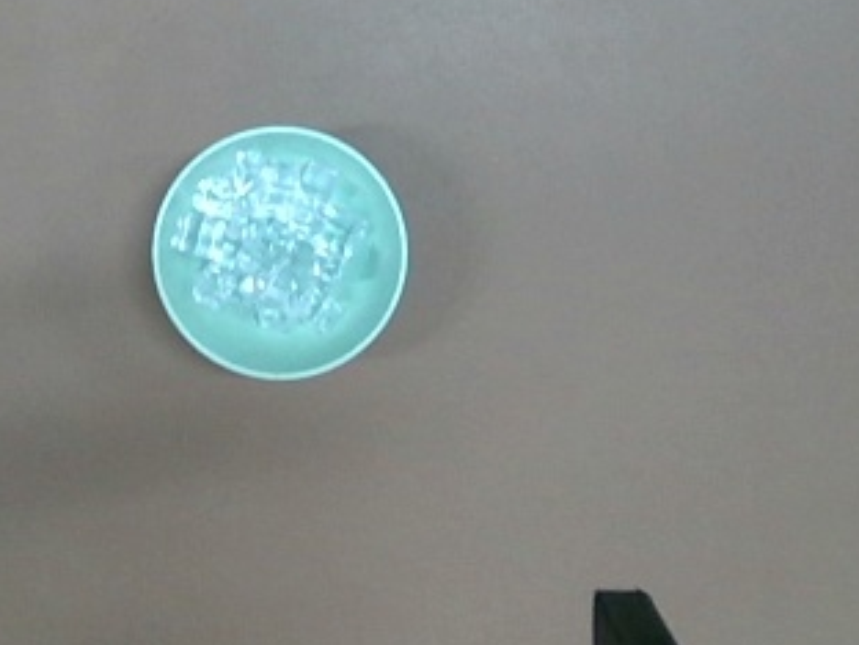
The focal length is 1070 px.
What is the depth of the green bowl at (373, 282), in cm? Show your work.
Real size ≈ 13.5 cm
Edge pixels: (152, 253), (406, 253)
Size in pixels = 406 - 152 = 254 px
Depth = focal length × real size / size in pixels = 1070 × 13.5 / 254 = 56.9 cm
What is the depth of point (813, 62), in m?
0.61
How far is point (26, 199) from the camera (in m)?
0.61
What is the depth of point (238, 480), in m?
0.63
